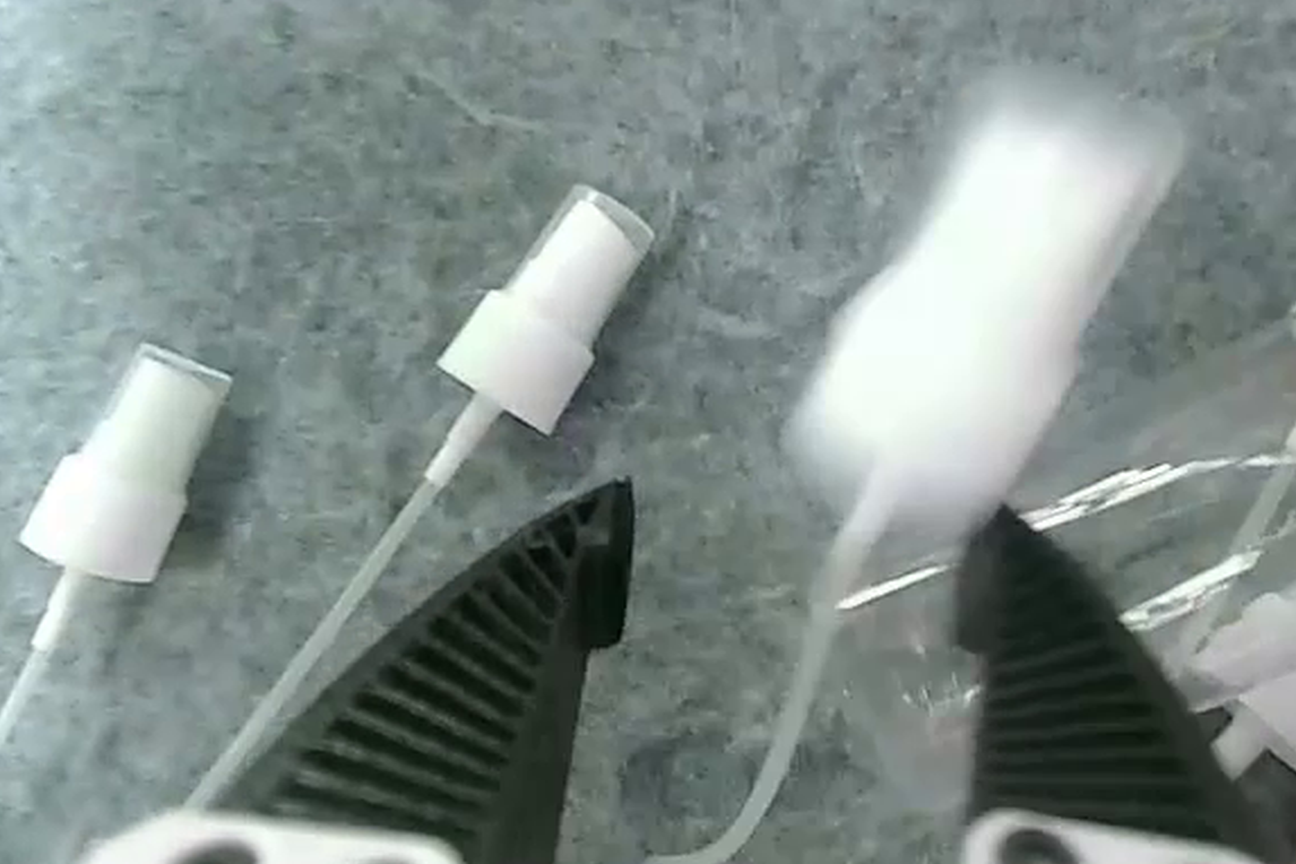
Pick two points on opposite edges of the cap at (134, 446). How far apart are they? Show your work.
True span ≈ 4.5 cm
Endpoints: (81, 572), (175, 354)
Span in the image = sqrt((175 - 81)^2 + (572 - 354)^2) = 237 px
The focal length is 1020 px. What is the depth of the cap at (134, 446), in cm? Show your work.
Distance = focal length * true span / span in the image = 1020 * 4.5 / 237 = 19.4 cm
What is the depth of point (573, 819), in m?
0.176
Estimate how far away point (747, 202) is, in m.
0.198
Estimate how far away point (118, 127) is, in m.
0.226
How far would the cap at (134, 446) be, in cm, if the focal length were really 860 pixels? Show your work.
Distance = focal length * true span / span in the image = 860 * 4.5 / 237 = 16.3 cm
